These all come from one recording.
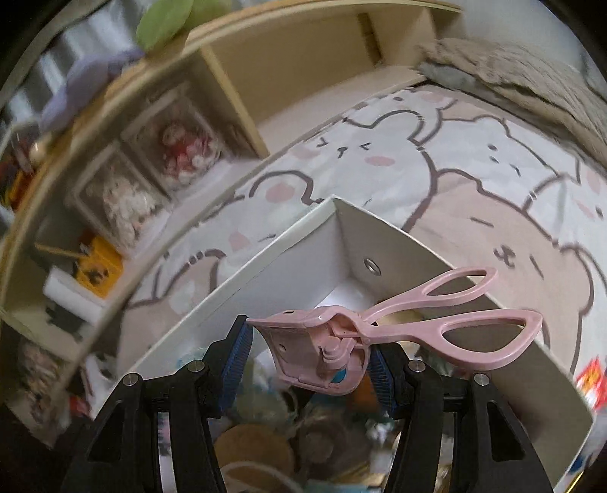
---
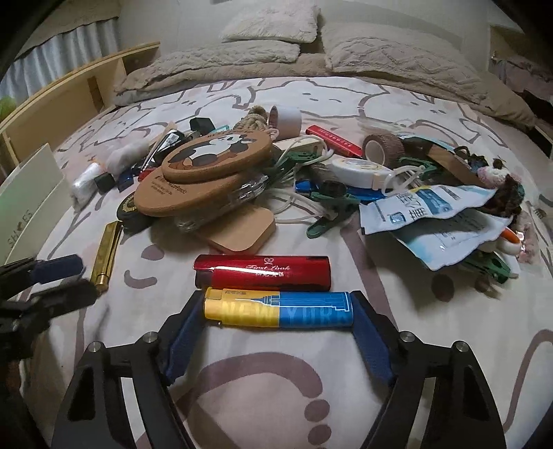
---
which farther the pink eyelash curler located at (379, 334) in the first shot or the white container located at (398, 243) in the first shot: the white container
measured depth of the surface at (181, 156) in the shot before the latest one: 0.398 m
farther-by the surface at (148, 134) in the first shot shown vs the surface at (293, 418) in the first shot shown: 0.190 m
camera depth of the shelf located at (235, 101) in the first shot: 0.304 m
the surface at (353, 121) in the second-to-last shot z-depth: 0.414 m
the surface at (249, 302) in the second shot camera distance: 0.105 m
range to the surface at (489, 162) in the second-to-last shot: 0.281 m
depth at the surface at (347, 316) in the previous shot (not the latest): 0.093 m
